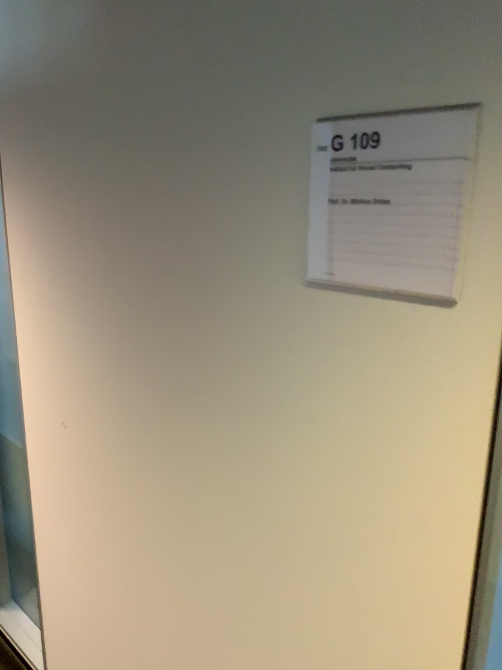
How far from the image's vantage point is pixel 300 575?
89 cm

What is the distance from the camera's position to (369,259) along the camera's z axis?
71 centimetres

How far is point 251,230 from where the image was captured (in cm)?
85

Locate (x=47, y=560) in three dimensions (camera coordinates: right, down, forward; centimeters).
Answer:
(-59, 68, 161)

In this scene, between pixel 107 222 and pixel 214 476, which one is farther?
pixel 107 222

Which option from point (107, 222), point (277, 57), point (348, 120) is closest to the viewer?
point (348, 120)

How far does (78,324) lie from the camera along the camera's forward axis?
1264mm

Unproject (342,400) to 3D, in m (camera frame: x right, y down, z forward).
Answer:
(0.13, 0.10, 0.78)

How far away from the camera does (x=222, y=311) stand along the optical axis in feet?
3.02

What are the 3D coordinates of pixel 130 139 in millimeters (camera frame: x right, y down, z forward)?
(-220, -348, 1017)

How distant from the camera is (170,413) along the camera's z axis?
107 centimetres

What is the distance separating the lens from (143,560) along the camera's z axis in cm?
123

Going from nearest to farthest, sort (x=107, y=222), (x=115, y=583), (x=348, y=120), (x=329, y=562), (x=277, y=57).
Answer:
(x=348, y=120)
(x=277, y=57)
(x=329, y=562)
(x=107, y=222)
(x=115, y=583)

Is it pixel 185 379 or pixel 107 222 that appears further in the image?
pixel 107 222

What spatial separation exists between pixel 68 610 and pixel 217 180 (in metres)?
1.32

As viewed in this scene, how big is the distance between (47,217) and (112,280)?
290 millimetres

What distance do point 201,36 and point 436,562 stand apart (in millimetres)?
830

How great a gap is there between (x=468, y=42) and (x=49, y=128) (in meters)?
0.92

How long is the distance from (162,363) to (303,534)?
41cm

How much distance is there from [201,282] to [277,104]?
1.04 feet

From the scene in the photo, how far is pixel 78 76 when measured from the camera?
43.2 inches

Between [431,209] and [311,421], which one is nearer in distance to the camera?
[431,209]

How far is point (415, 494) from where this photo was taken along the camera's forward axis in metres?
0.72
